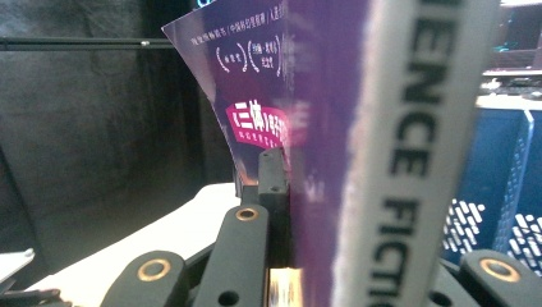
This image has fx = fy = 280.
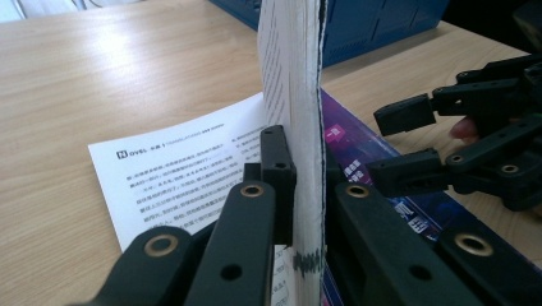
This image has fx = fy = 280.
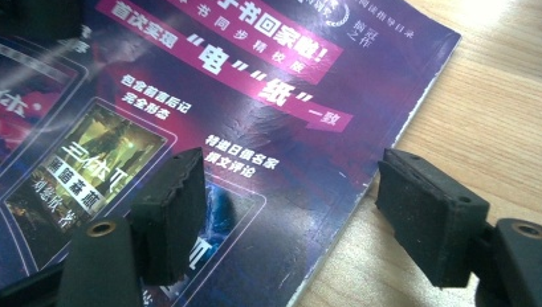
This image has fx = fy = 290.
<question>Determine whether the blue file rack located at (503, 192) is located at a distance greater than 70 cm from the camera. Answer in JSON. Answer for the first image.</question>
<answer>{"estimate": false}</answer>
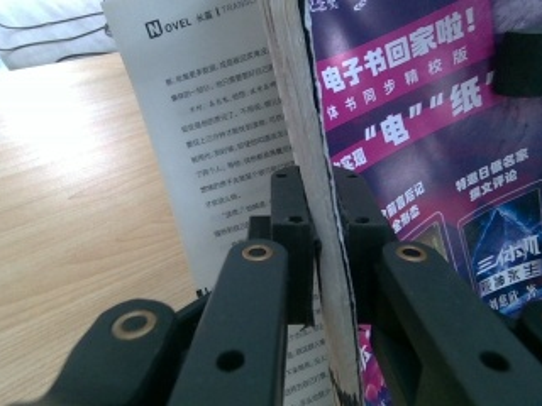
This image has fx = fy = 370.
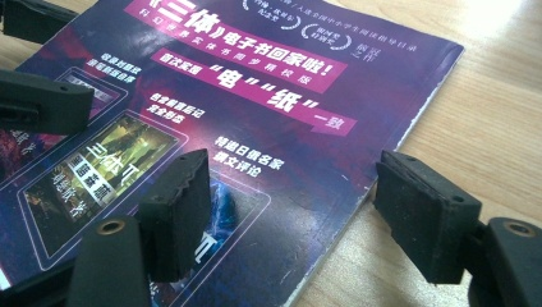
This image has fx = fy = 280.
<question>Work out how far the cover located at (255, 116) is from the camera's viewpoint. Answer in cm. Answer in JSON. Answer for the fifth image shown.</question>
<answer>{"estimate_cm": 12.4}</answer>
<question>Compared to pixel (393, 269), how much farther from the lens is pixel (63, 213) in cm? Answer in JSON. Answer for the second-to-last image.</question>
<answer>{"estimate_cm": 19.0}</answer>
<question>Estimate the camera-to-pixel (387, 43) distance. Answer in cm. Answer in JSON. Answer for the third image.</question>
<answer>{"estimate_cm": 13.5}</answer>
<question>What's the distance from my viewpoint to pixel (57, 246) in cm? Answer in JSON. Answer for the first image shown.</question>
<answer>{"estimate_cm": 111.2}</answer>
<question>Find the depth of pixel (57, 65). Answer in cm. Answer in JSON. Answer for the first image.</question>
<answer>{"estimate_cm": 101.6}</answer>
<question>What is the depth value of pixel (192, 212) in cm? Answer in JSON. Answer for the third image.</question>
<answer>{"estimate_cm": 7.8}</answer>
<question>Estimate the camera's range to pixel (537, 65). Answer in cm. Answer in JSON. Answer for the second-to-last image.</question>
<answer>{"estimate_cm": 12.4}</answer>
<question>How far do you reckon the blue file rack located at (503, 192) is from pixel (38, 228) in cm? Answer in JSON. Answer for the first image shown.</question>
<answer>{"estimate_cm": 140.5}</answer>
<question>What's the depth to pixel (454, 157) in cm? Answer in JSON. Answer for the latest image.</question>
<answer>{"estimate_cm": 11.3}</answer>
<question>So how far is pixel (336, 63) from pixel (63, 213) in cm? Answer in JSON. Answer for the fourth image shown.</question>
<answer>{"estimate_cm": 21.5}</answer>
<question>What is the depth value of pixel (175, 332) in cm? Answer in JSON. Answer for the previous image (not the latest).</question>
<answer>{"estimate_cm": 6.2}</answer>
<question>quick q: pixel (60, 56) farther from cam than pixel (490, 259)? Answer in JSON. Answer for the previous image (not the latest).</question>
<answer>{"estimate": true}</answer>
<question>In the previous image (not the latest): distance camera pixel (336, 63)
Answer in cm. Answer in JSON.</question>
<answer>{"estimate_cm": 13.0}</answer>
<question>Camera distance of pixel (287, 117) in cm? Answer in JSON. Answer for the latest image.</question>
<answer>{"estimate_cm": 12.1}</answer>
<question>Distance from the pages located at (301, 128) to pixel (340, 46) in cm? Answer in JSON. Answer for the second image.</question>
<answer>{"estimate_cm": 25.3}</answer>
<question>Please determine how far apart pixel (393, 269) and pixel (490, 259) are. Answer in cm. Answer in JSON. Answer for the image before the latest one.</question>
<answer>{"estimate_cm": 12.4}</answer>
